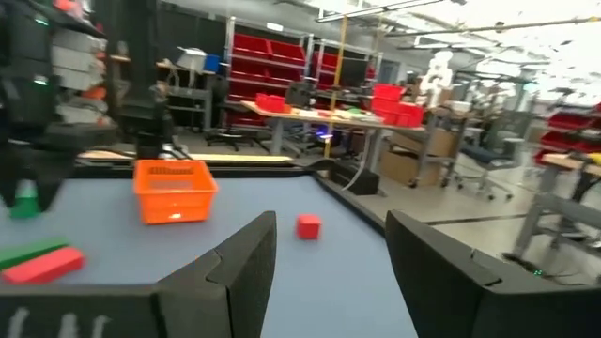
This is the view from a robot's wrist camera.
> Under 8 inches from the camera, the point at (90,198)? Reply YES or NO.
NO
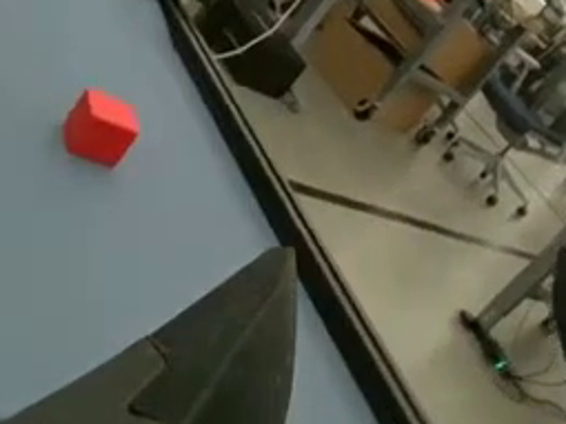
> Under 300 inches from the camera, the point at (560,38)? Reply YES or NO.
YES
